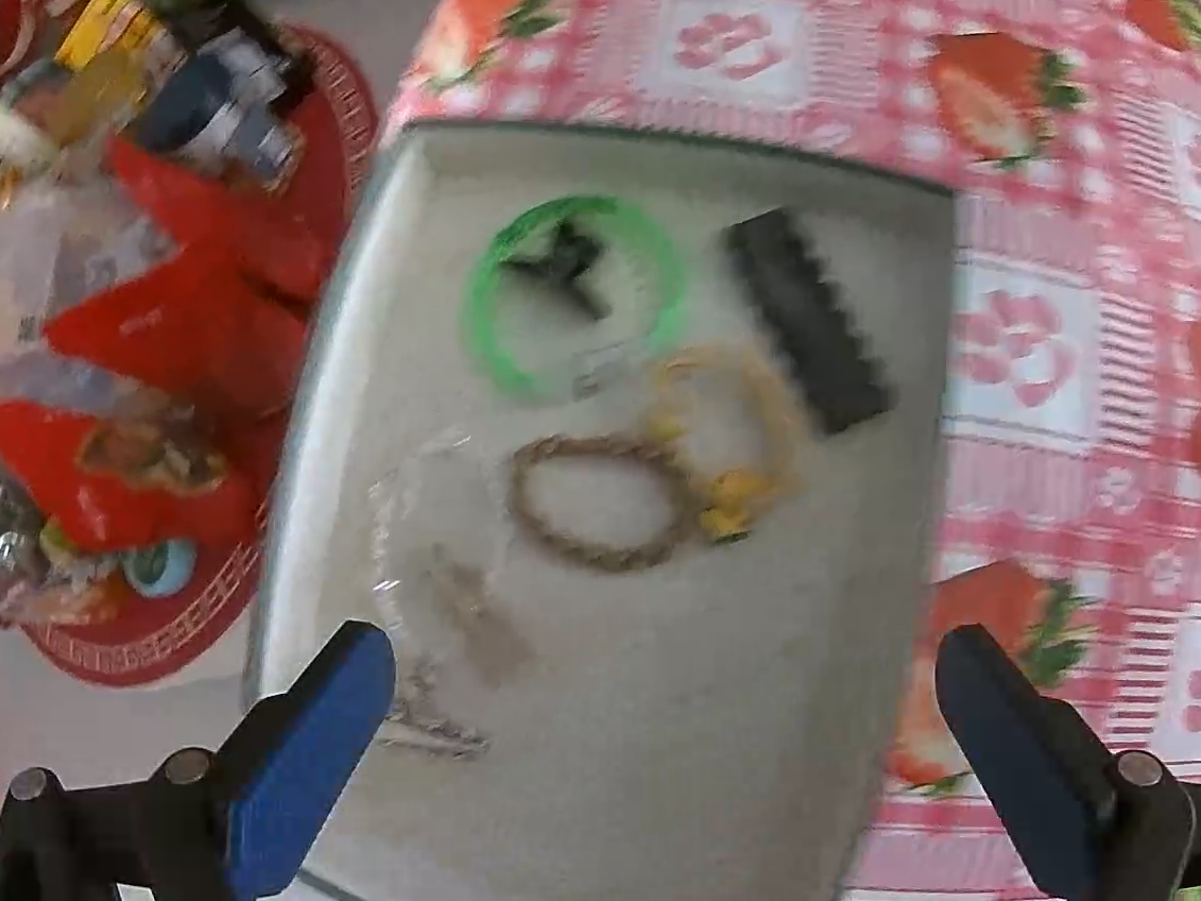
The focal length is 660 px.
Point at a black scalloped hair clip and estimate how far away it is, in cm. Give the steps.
Pixel: (812, 325)
Edge pixels: (750, 219), (866, 423)
Apparent size = sqrt((866 - 750)**2 + (423 - 219)**2) = 235 px
True size ~ 8.1 cm
Depth = focal length * true size / apparent size = 660 * 8.1 / 235 = 22.7 cm
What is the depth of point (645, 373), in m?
0.223
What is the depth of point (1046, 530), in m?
0.206
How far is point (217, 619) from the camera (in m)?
0.444
